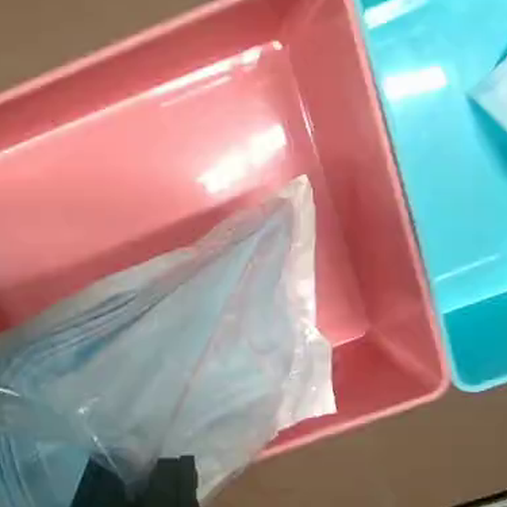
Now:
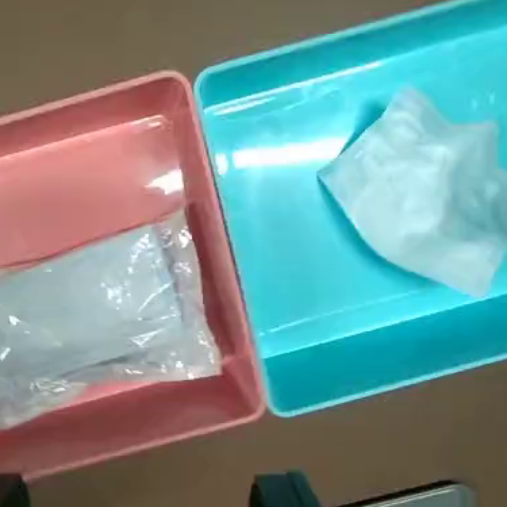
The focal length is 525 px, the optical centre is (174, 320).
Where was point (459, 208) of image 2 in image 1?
out of view
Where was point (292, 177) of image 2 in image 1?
[434, 105]
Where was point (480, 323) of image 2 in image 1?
out of view
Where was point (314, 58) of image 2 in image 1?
out of view
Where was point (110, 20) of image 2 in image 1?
out of view
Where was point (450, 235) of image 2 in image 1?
out of view
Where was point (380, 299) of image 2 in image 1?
out of view
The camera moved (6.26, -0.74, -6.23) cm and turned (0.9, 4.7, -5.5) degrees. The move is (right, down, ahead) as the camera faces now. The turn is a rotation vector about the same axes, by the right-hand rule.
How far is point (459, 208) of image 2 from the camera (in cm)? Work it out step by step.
In image 1: out of view, so can't triangulate
Estimated depth ≈ 42.4 cm
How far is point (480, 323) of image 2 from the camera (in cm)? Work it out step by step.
In image 1: out of view, so can't triangulate
Estimated depth ≈ 41.9 cm
